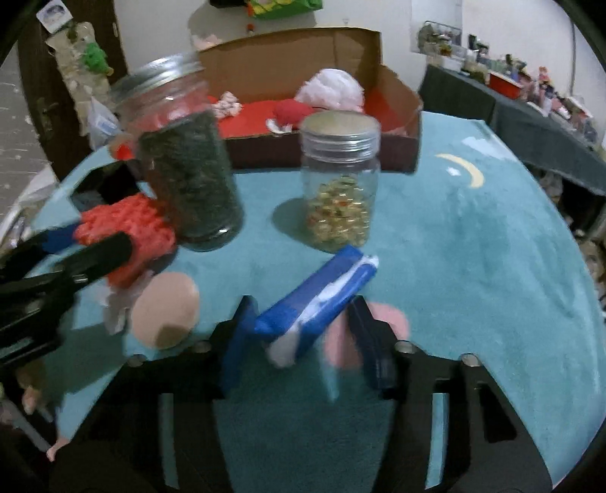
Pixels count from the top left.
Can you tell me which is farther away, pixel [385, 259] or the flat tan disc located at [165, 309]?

It's pixel [385, 259].

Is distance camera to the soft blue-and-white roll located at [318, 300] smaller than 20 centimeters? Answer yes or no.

Yes.

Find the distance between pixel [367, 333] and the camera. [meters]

I'd estimate 0.086 meters.

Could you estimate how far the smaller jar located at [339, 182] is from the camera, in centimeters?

It's roughly 11.0 centimeters from the lens.

